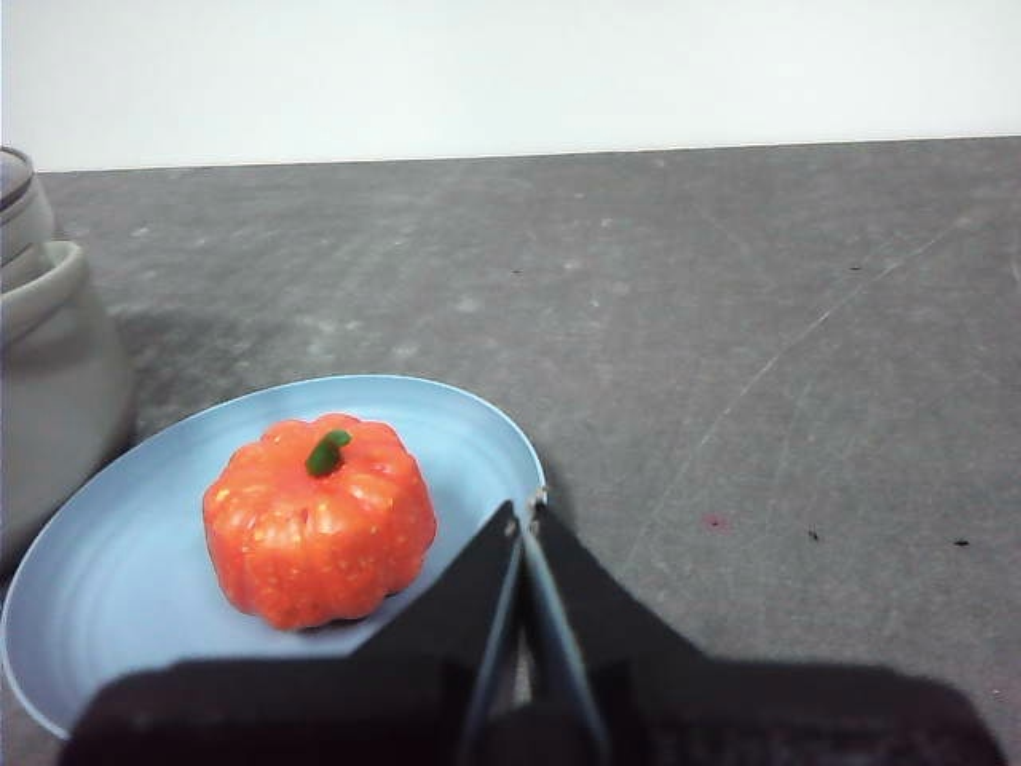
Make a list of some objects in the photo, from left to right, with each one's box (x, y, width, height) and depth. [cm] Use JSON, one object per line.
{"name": "light blue plate", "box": [0, 375, 544, 362], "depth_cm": 28.8}
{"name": "gray ceramic pot", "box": [0, 148, 134, 423], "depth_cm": 29.3}
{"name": "orange pumpkin", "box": [203, 413, 234, 216], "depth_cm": 23.5}

